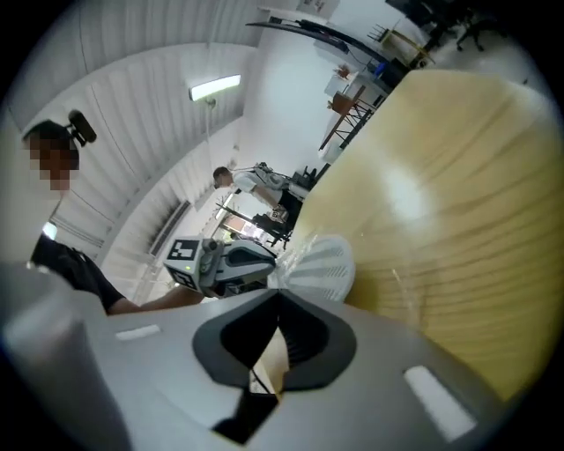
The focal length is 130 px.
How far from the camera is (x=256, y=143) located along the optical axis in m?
3.71

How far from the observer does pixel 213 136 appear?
2.59 metres

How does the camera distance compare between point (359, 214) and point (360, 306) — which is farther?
point (359, 214)

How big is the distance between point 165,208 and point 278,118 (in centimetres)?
347.6

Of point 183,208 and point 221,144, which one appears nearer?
point 183,208

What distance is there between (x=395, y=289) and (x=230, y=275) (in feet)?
0.72

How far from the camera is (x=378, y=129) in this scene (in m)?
0.21

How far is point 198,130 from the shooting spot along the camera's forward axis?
87.99 inches

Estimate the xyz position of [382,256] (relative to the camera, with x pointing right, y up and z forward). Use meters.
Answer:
(0.105, -0.035, 0.116)

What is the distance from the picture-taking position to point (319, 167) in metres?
3.55

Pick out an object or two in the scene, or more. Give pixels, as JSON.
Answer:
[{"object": "footwear", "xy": [319, 269]}]

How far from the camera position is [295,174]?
157.05 inches

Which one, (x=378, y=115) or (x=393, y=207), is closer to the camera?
(x=393, y=207)

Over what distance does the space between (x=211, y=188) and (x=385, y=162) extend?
4709 mm

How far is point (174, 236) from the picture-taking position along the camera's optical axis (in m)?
2.61

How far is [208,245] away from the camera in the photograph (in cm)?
22.6

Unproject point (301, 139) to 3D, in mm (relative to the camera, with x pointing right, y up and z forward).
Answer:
(564, 2179, 3103)

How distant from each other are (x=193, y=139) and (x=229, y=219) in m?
3.33
